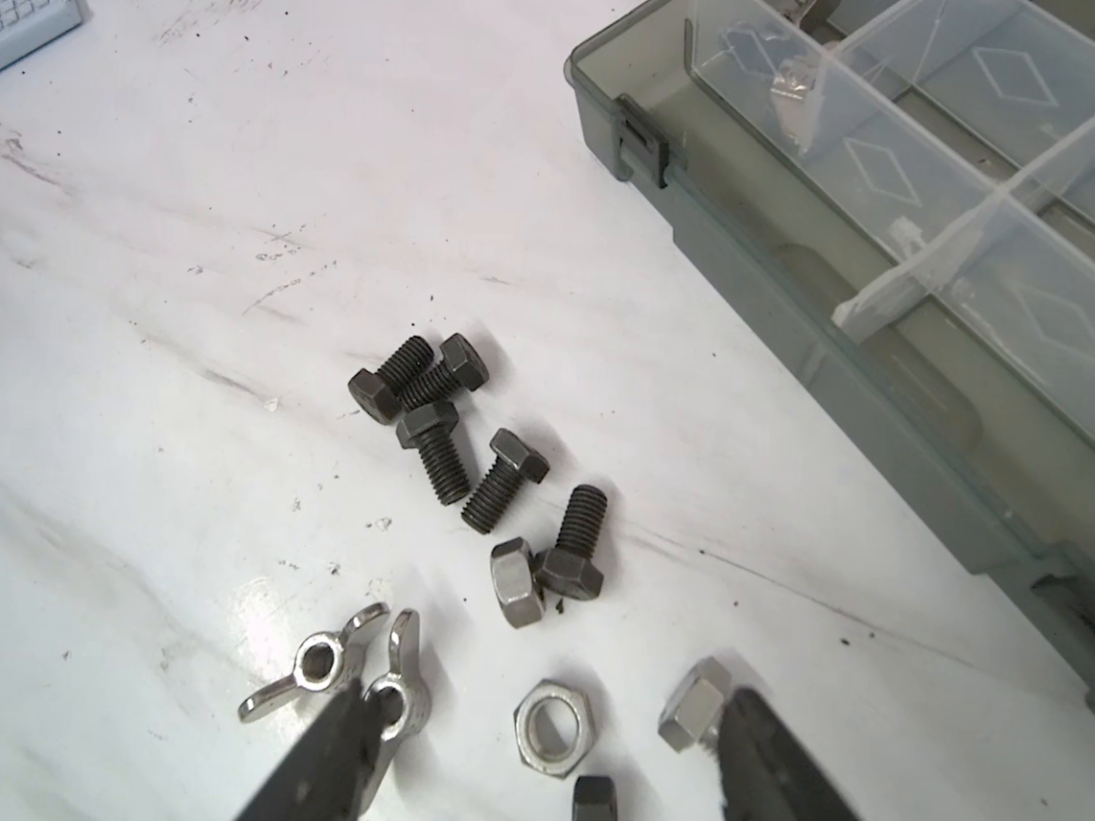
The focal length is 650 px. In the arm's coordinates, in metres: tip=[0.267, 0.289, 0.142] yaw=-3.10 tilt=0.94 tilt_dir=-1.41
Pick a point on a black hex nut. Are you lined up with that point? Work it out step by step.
Black hex nut: at (596, 801)
Where the gripper would land if it went straight down: (599, 709)
Offset right in the picture ≈ 0.000 m
Offset up in the picture ≈ -0.022 m
Picture right, in the arm's axes = (cos(yaw), sin(yaw)) = (cos(-3.10), sin(-3.10)) = (-0.999, -0.042)
Picture up, in the arm's axes = (-sin(yaw), cos(yaw)) = (0.042, -0.999)
Move = offset right × picture right + offset up × picture up = 0.000 × (-0.999, -0.042) + (-0.022) × (0.042, -0.999) = (-0.001, 0.022) m
Target = tip + move = (0.267, 0.289) + (-0.001, 0.022) = (0.266, 0.311) m
Distance to move = √((-0.001)² + 0.022²) = 0.022 m
Lined up (within 0.02 m)? 0.022 ≥ 0.02, so no
